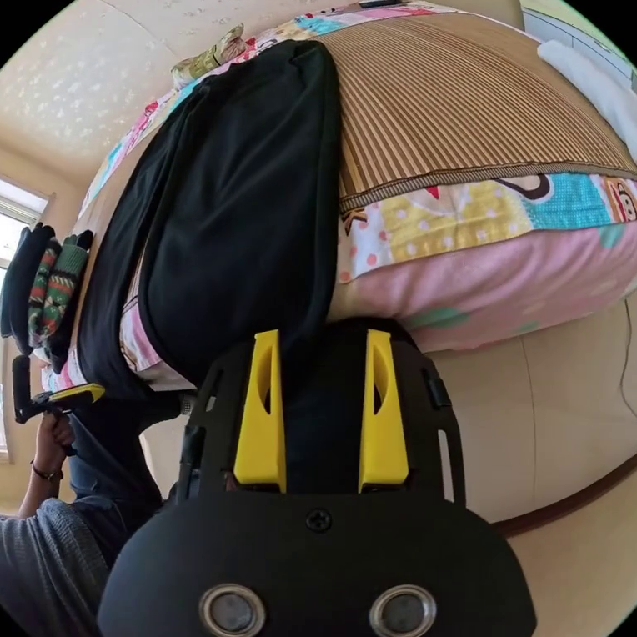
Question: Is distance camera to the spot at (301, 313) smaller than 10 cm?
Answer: no

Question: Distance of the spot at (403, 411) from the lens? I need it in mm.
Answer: 73

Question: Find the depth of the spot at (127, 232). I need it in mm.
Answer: 371

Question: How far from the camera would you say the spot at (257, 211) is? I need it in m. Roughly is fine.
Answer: 0.22

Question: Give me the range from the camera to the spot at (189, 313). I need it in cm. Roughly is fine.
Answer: 24

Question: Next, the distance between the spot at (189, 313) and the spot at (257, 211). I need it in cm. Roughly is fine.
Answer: 13

